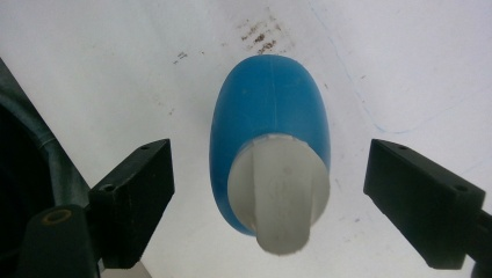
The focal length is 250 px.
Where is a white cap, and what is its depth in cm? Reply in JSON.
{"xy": [279, 177], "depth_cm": 7.2}
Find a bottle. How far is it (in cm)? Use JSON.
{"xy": [270, 136], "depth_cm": 6.8}
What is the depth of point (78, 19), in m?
0.252
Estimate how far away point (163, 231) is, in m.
0.280
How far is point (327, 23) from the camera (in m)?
0.252
